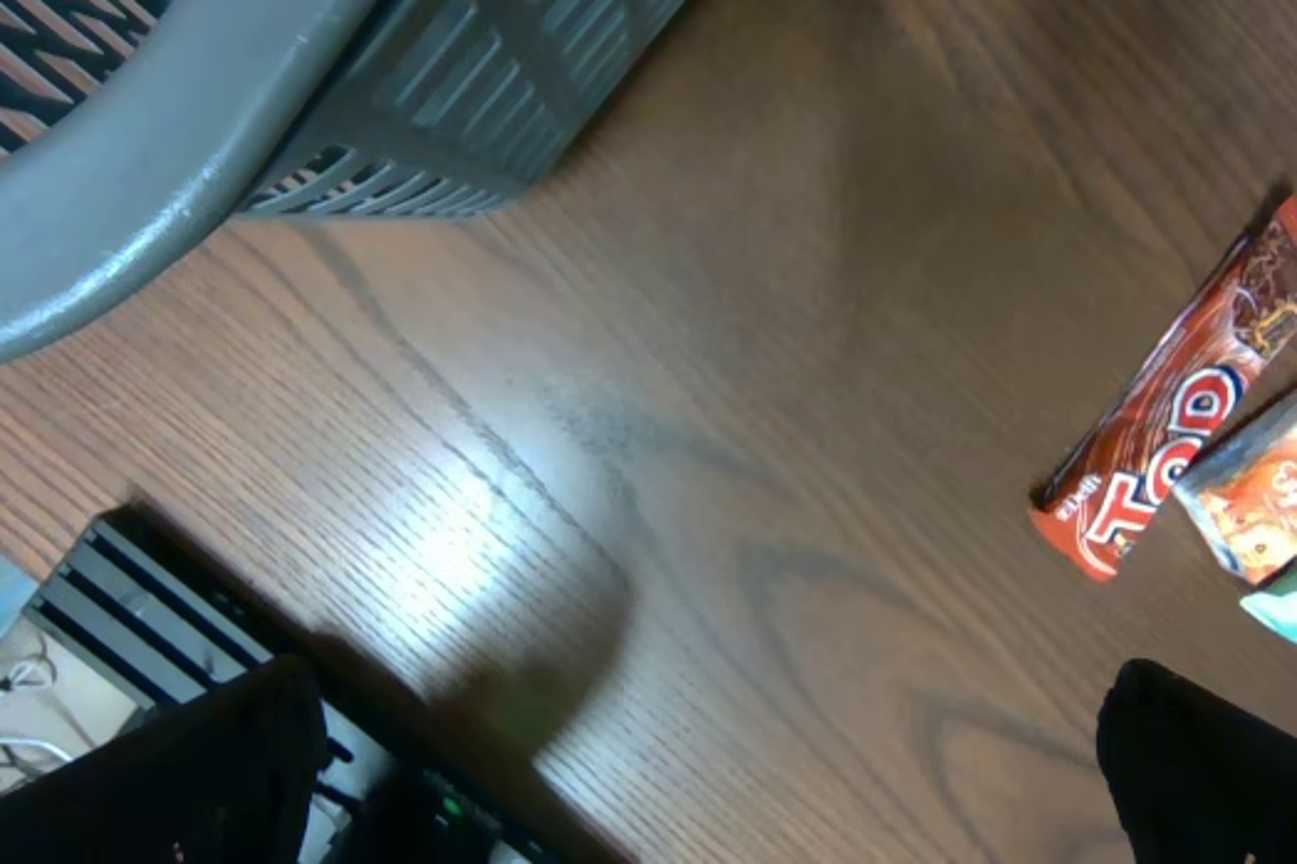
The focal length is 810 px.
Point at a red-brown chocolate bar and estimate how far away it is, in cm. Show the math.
Location: (1273, 283)
Opposite edges: (1151, 355), (1227, 414)
Apparent size = √((1227 - 1151)² + (414 - 355)²) = 96 px
True size ≈ 4.0 cm
Distance from the camera = focal length · true size / apparent size = 810 · 4.0 / 96 = 33.8 cm
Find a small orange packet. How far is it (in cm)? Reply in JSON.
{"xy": [1293, 471], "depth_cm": 33.3}
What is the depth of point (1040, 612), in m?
0.375
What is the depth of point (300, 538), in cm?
37.2
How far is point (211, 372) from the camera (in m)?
0.363
